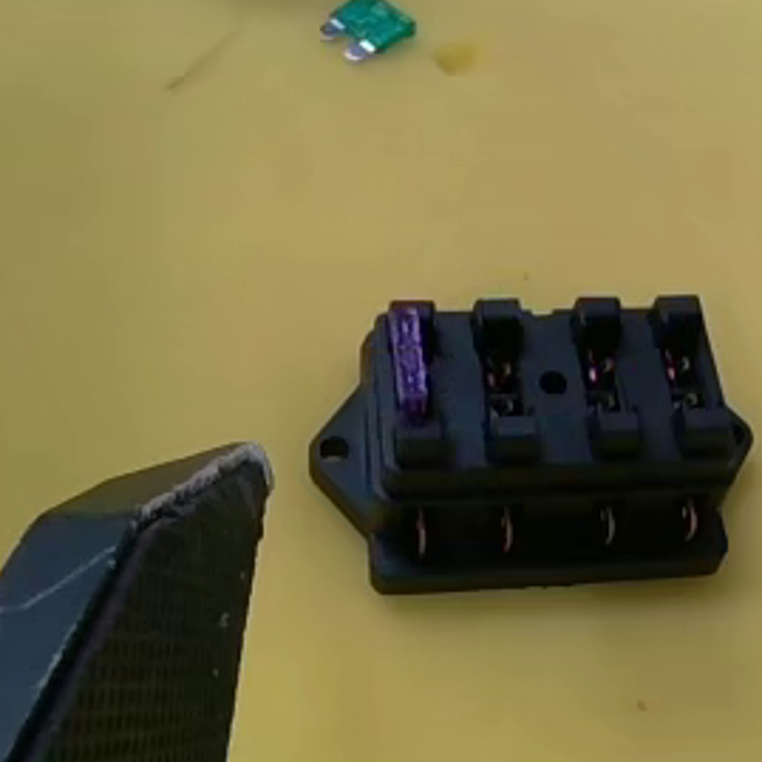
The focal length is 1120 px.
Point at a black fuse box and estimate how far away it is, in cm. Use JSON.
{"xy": [511, 448], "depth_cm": 18.5}
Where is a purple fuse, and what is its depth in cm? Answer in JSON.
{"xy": [406, 315], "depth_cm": 19.6}
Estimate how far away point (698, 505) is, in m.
0.204
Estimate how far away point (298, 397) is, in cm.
22.5
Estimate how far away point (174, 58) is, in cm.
26.9
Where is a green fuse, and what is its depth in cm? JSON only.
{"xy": [366, 18], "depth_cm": 27.9}
